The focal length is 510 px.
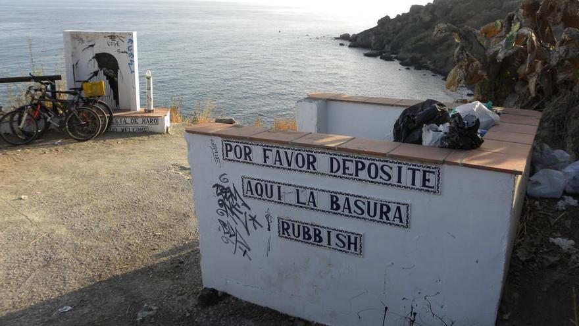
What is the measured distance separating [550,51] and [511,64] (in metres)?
0.84

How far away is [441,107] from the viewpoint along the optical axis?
4258 mm

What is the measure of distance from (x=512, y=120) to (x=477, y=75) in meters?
3.57

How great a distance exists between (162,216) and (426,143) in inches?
149

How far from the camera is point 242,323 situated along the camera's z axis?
13.6ft

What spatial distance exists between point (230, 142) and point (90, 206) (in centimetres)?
349

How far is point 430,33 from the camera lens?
146ft

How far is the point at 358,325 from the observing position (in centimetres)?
386

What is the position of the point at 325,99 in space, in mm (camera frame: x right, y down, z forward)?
(400, -712, 5730)

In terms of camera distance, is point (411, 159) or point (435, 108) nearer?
point (411, 159)

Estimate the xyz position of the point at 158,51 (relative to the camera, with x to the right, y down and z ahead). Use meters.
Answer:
(-12.25, -10.44, 47.94)

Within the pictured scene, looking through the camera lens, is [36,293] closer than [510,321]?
No

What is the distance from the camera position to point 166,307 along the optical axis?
443 cm

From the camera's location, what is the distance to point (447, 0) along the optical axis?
173 feet

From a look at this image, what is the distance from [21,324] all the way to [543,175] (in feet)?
16.5

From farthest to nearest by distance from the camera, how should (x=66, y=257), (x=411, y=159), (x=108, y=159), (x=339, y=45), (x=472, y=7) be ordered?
(x=339, y=45)
(x=472, y=7)
(x=108, y=159)
(x=66, y=257)
(x=411, y=159)

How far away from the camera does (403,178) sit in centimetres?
336

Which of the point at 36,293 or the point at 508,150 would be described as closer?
the point at 508,150

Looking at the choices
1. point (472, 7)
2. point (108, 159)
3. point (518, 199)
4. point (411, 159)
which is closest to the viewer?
point (411, 159)

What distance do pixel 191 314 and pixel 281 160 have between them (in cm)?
158

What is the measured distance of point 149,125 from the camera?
1034 centimetres

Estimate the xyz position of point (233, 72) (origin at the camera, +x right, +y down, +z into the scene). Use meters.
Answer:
(-4.11, -6.63, 37.50)

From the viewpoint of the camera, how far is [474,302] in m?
3.37
